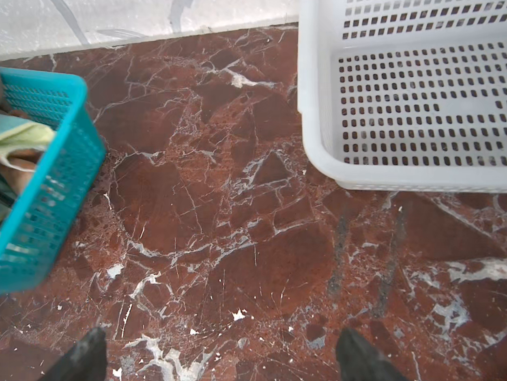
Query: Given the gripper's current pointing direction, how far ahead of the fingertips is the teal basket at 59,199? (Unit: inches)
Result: 9.1 inches.
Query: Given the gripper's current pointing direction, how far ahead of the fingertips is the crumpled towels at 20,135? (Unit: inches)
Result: 10.0 inches.
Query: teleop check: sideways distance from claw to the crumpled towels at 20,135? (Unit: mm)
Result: 231 millimeters to the left.
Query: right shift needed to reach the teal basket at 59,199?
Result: No.
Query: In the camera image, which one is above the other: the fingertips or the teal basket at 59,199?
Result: The teal basket at 59,199.
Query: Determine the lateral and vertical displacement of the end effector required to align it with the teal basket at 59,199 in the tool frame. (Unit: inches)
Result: 7.5 inches to the left, 3.1 inches down.
